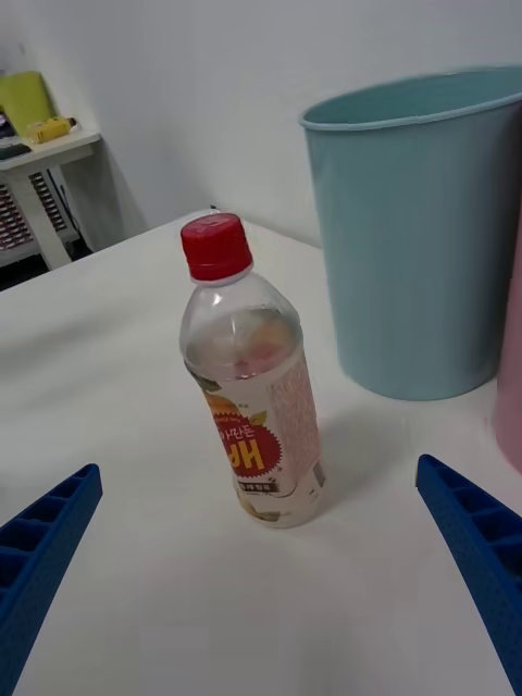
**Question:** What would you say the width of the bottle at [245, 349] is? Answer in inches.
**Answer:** It measures about 2.4 inches.

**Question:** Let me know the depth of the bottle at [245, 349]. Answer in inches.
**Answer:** It's about 8.3 inches away.

